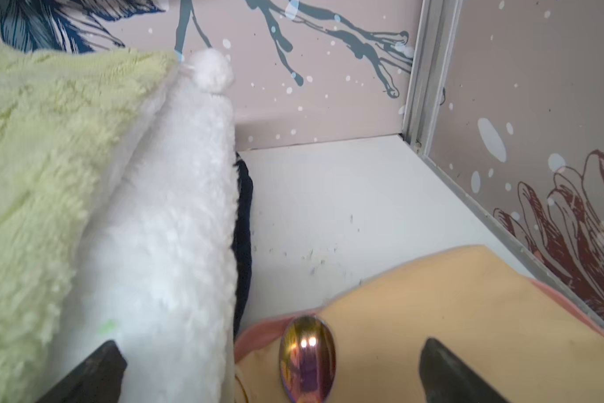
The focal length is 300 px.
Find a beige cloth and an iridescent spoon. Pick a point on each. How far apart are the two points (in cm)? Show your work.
Beige cloth: pixel (460, 313), depth ≈ 22.8 cm
Iridescent spoon: pixel (306, 359), depth ≈ 19.9 cm
Gap in the image plane ≈ 12.3 cm
Depth gap = 22.8 - 19.9 = 2.9 cm
Total distance = sqrt(gap in the image plane^2 + depth gap^2) = sqrt(12.3^2 + 2.9^2) = 12.6 cm
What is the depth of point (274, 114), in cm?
53.8
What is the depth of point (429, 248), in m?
0.301
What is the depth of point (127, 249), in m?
0.126
